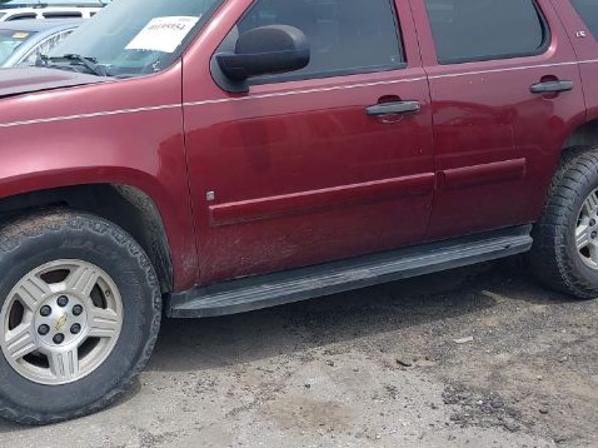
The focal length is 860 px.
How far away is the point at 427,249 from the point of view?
4.35 meters

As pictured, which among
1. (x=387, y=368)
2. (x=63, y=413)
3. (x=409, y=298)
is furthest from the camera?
(x=409, y=298)

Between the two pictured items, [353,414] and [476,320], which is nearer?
[353,414]

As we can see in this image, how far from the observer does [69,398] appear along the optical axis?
132 inches

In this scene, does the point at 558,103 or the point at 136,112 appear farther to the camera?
the point at 558,103

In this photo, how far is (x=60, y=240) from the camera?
10.6 feet

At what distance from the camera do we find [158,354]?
13.4 ft

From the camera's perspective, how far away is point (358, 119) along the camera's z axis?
12.7 ft

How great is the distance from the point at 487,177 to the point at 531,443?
145cm

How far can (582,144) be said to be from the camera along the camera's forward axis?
486 cm

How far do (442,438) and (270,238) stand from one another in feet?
3.50

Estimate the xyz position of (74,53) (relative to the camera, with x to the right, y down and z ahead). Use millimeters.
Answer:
(-1107, -843, 4144)

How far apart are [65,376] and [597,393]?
218cm

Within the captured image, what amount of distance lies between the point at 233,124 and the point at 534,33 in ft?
6.17

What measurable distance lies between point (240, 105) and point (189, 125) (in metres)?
0.25

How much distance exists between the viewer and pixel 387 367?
3972mm

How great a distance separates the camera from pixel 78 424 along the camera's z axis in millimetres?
3370

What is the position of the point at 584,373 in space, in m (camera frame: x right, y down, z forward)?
(1.24, 0.65, 3.95)

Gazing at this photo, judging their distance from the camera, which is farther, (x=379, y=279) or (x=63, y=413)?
(x=379, y=279)

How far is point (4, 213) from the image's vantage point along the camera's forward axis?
3308mm

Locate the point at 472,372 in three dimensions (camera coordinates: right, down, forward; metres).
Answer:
(0.76, 0.65, 3.95)

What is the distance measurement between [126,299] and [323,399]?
91 centimetres

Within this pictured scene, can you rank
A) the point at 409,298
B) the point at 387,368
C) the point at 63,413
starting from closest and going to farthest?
1. the point at 63,413
2. the point at 387,368
3. the point at 409,298
